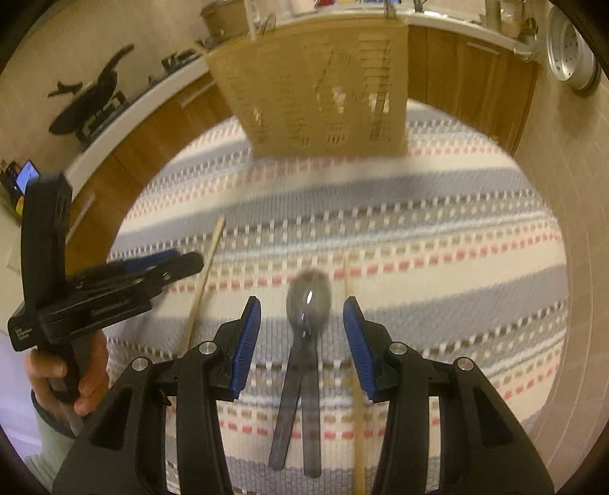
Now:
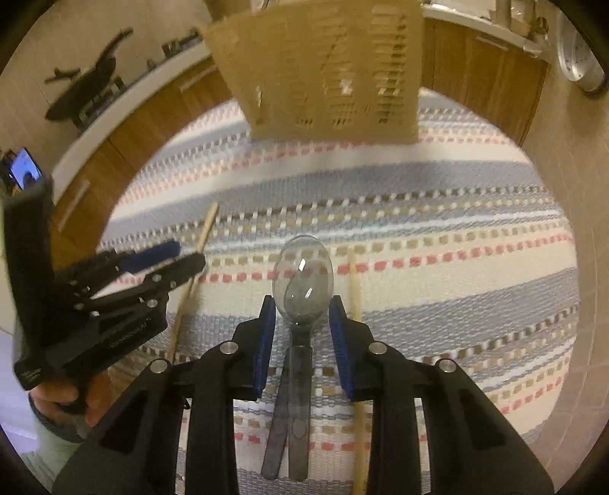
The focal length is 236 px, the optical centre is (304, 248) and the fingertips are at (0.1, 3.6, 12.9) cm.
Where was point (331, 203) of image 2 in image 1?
[328, 215]
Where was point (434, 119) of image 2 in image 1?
[423, 132]
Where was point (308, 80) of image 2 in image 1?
[303, 103]
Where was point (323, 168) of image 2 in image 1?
[320, 183]
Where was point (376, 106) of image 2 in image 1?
[366, 125]
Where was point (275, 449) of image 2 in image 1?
[282, 440]
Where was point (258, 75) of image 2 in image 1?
[256, 98]
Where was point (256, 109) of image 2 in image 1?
[256, 129]
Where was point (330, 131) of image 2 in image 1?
[326, 149]
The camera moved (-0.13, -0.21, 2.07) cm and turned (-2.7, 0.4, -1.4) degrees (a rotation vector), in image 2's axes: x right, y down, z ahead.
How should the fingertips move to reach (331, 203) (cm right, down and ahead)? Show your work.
Same point in image 1: (328, 215)
Lens distortion: small
Without the rotation = (328, 215) rotated by (2.7, -0.4, 1.4) degrees = (327, 204)
Disparity in x = 327 - 331 = -4 px, too small to triangulate
Depth ≈ 19.0 cm
Right of the camera = (x - centre x) * depth / focal length = (331 - 304) * 19.0 / 236 = 2.2 cm
Down from the camera = (y - centre y) * depth / focal length = (203 - 248) * 19.0 / 236 = -3.6 cm
From the fingertips = (right, down, depth) - fingertips = (2.2, -3.6, 19.0) - (0.1, 3.6, 12.9) = (2.1, -7.2, 6.1) cm
Between the fingers? no
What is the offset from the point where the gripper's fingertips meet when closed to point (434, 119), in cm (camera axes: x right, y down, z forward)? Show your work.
Same point in image 1: (423, 132)
Lens distortion: too large to triangulate
Depth ≈ 20.8 cm
Right of the camera ≈ 14.9 cm
Down from the camera ≈ -14.7 cm
From the fingertips = (right, down, depth) - fingertips = (14.9, -14.7, 20.8) - (0.1, 3.6, 12.9) = (14.8, -18.3, 7.9) cm
Between the fingers? no
